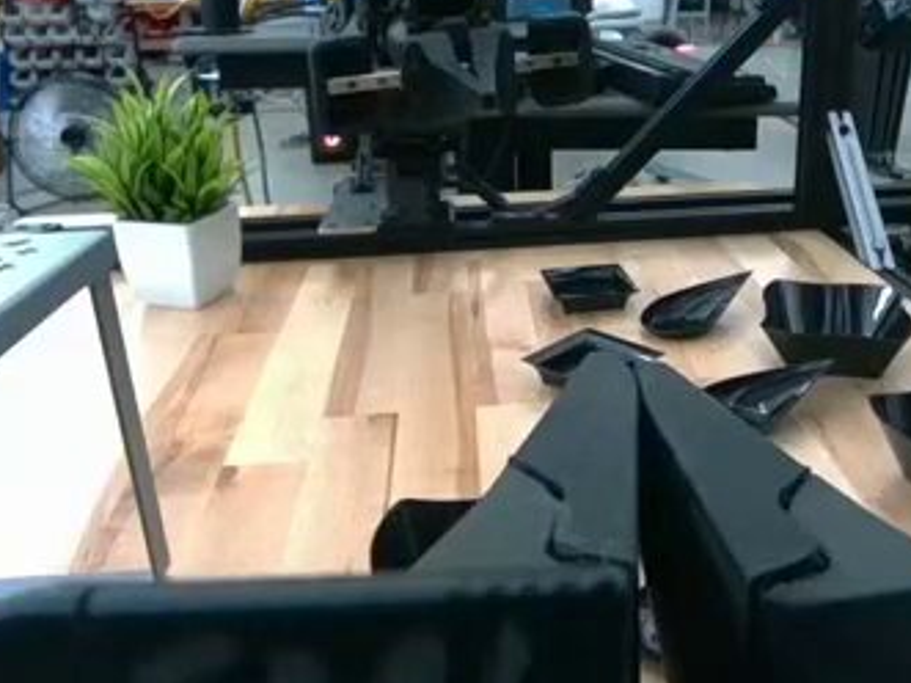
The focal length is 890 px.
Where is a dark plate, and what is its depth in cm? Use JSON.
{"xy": [843, 326], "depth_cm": 57.8}
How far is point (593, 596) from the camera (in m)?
0.04
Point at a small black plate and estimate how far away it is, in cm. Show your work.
Position in the image: (593, 287)
Edges: (553, 291), (635, 285)
Apparent size = √((635 − 553)² + (291 − 285)²) = 82 px
True size ≈ 6.2 cm
Depth = focal length × true size / apparent size = 890 × 6.2 / 82 = 67.3 cm
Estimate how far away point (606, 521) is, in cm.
6.6
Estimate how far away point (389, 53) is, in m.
0.59
